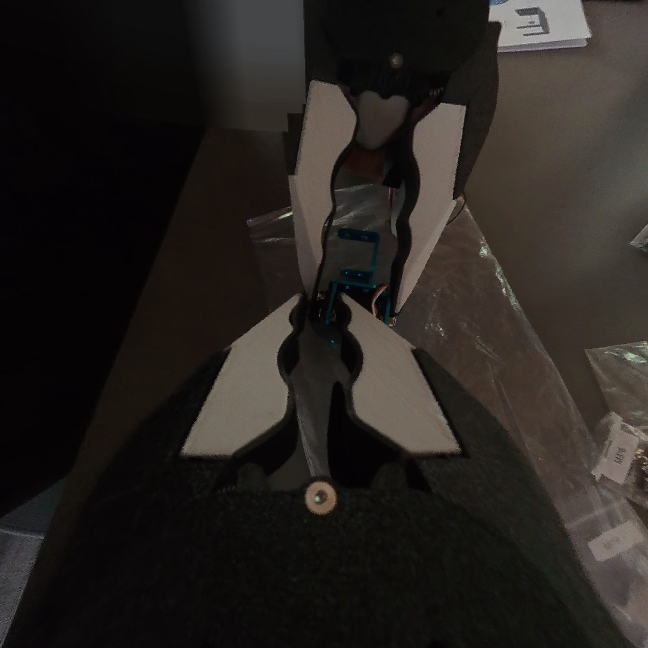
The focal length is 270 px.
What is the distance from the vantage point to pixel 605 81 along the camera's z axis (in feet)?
0.807

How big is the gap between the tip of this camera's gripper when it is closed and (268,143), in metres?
0.197

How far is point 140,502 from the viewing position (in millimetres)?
55

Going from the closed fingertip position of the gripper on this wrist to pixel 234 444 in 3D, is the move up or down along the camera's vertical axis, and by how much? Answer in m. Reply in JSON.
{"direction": "down", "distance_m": 0.044}

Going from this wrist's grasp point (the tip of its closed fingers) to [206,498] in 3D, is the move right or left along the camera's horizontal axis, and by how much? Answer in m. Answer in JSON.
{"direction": "left", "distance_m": 0.021}

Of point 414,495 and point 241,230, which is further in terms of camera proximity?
point 241,230

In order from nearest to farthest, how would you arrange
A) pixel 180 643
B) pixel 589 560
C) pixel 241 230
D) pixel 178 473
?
pixel 180 643 < pixel 178 473 < pixel 589 560 < pixel 241 230

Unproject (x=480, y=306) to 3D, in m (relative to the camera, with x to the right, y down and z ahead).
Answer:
(0.114, -0.013, 0.198)

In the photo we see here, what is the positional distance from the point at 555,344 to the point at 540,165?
154mm

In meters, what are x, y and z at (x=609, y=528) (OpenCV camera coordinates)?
(0.161, 0.115, 0.153)

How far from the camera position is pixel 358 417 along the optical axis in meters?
0.071

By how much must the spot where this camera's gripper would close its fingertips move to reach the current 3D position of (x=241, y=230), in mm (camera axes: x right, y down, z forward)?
(-70, -66, 82)

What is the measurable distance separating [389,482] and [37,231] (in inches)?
8.10

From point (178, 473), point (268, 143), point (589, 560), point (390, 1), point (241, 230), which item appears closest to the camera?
point (178, 473)

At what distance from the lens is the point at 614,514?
0.155 m

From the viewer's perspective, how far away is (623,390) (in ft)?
0.572

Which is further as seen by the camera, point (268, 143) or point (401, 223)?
point (268, 143)

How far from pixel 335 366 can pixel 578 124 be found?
29.7 cm

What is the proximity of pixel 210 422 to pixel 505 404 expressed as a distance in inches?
7.28

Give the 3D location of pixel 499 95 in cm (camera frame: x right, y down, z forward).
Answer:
(16.3, -21.2, 25.2)

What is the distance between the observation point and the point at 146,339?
0.212 metres

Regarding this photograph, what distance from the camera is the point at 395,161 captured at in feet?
0.515

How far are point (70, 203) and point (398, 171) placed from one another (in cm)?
19.1

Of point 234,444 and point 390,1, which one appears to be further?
point 390,1

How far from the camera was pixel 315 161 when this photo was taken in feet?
0.429

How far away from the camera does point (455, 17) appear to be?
0.116 meters

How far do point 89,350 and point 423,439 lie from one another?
0.742 feet
